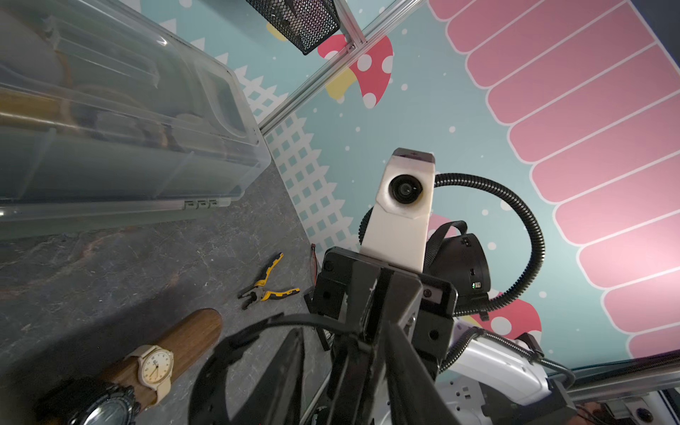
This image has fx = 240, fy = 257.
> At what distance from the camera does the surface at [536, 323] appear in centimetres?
Close to 59.4 cm.
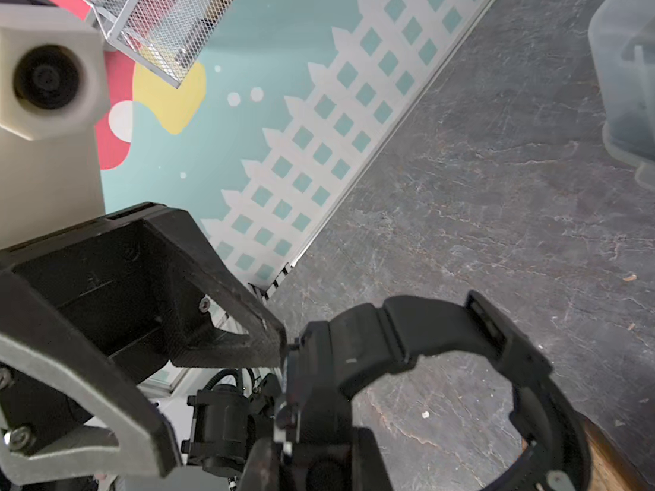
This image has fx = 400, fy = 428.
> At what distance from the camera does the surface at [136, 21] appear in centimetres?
Close to 41.0 cm.
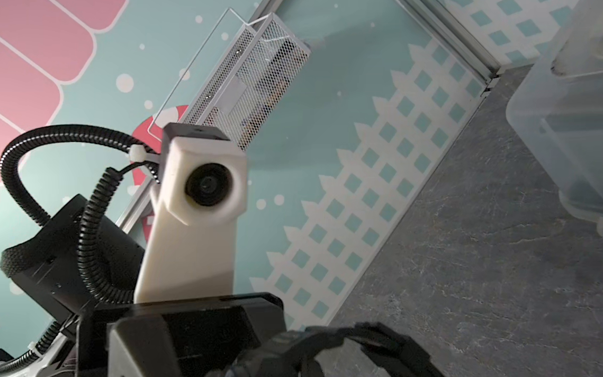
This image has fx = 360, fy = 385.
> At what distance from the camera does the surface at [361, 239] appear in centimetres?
Close to 78.2 cm.
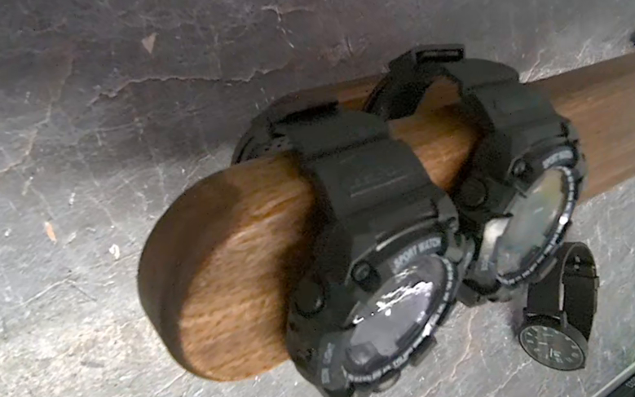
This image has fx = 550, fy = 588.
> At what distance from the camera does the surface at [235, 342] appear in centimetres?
Close to 12.8 cm.
